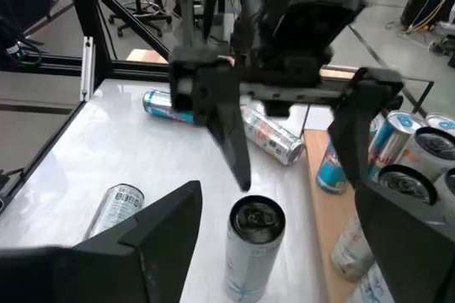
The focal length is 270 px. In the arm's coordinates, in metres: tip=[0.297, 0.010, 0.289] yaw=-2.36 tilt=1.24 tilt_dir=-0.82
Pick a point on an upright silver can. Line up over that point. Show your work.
Upright silver can: pixel (254, 236)
Spot straight below the gripper: below the picture
Gap right in the picture ≈ 0.003 m
Gap up in the picture ≈ 0.068 m
Picture right, in the arm's axes = (cos(yaw), sin(yaw)) = (cos(-2.36), sin(-2.36)) = (-0.710, -0.704)
Picture up, in the arm's axes = (-sin(yaw), cos(yaw)) = (0.704, -0.710)
Move = gap right × picture right + gap up × picture up = 0.003 × (-0.710, -0.704) + 0.068 × (0.704, -0.710) = (0.046, -0.050) m
Target = tip + move = (0.297, 0.010) + (0.046, -0.050) = (0.343, -0.040) m
Length of the move = √(0.046² + (-0.050)²) = 0.068 m
Lined up already (within 0.02 m)? 0.068 ≥ 0.02, so no
